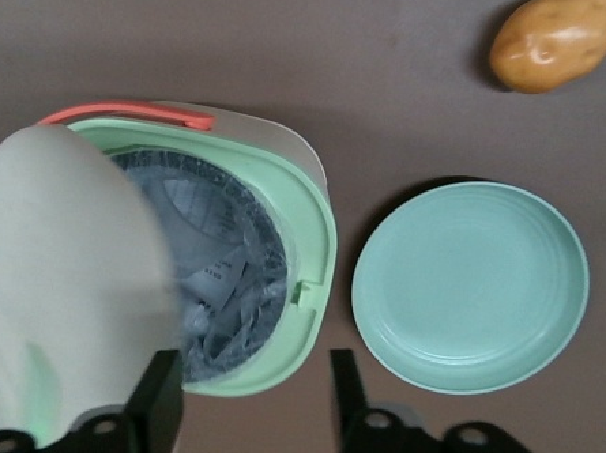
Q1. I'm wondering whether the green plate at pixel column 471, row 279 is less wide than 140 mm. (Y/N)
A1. N

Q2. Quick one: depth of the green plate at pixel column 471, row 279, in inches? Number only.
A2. 18.2

